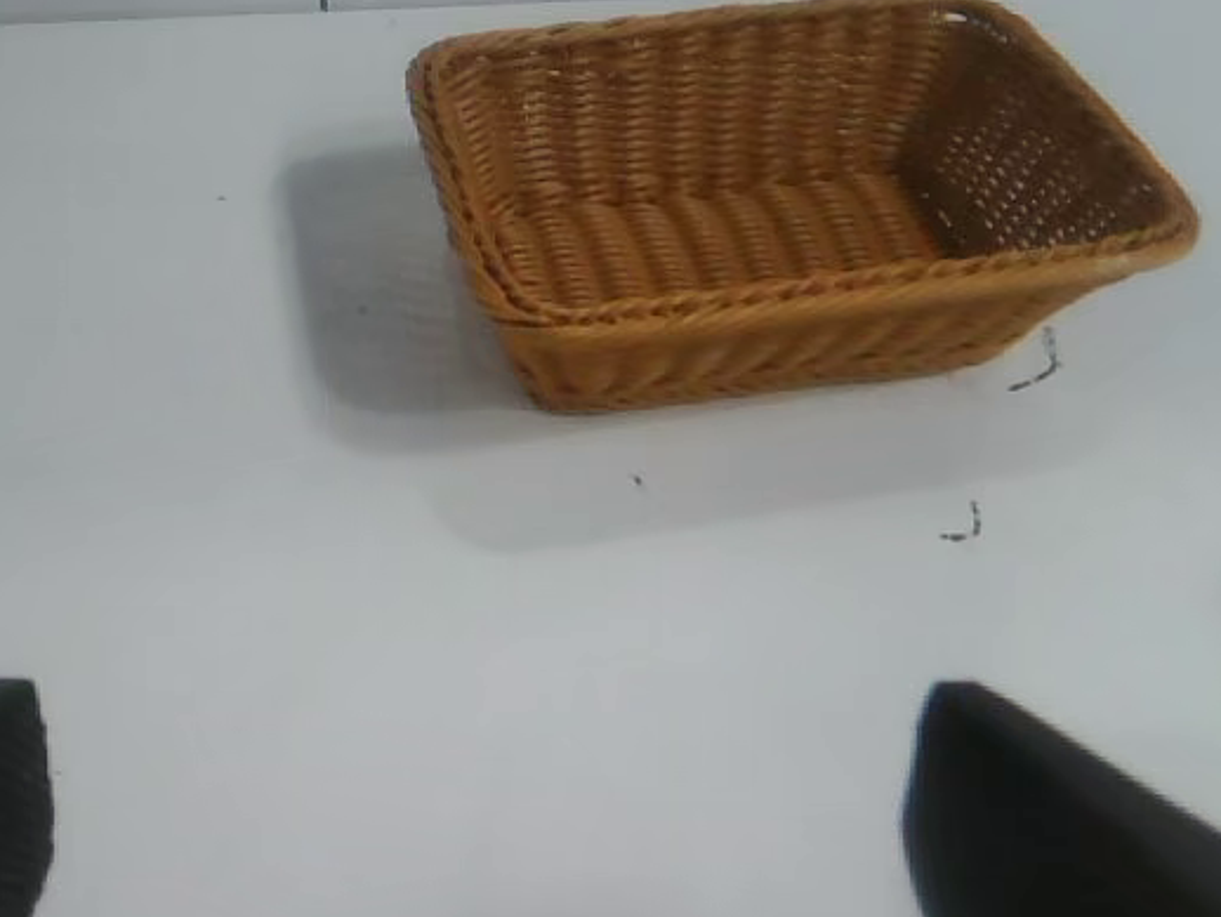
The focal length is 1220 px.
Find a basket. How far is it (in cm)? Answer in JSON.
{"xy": [795, 194], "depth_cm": 54.0}
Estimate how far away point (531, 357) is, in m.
0.416
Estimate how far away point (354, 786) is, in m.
0.366
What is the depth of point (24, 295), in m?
0.488
